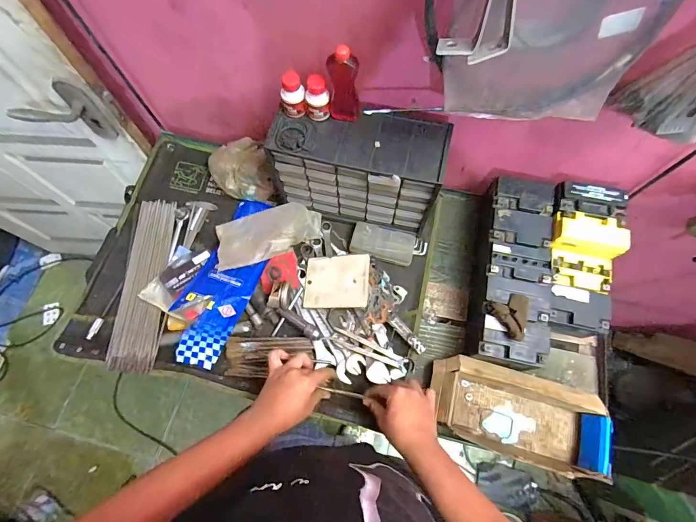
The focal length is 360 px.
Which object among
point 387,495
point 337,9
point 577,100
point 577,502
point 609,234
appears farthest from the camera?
point 577,502

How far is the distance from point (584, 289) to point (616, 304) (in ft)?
3.033

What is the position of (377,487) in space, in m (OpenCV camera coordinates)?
(0.029, 0.218, 0.349)

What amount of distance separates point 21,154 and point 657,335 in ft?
6.426

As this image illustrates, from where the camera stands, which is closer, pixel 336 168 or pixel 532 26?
pixel 532 26

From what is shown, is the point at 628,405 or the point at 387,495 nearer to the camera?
the point at 387,495

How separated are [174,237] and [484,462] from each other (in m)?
1.238

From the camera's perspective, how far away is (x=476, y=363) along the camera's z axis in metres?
0.622

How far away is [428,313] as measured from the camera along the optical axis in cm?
71.5

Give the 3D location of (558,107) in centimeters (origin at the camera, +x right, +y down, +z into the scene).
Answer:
(27.0, -19.7, 46.6)

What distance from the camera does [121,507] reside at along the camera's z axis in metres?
0.372

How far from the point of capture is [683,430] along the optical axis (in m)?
1.090

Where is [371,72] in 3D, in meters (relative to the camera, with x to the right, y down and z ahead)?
(0.038, -0.306, 0.590)

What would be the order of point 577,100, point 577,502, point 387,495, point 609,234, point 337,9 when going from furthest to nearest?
1. point 577,502
2. point 609,234
3. point 337,9
4. point 577,100
5. point 387,495

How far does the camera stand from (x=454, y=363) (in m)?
0.635

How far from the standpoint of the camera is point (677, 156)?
0.576 metres

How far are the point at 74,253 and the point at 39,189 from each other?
46.0 cm

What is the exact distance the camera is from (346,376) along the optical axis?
0.643m

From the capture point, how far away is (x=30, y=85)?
0.663 meters

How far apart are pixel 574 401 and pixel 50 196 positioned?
4.684 ft

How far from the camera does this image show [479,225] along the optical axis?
77.6cm

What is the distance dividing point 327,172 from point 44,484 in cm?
150.2

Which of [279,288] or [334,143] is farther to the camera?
[279,288]
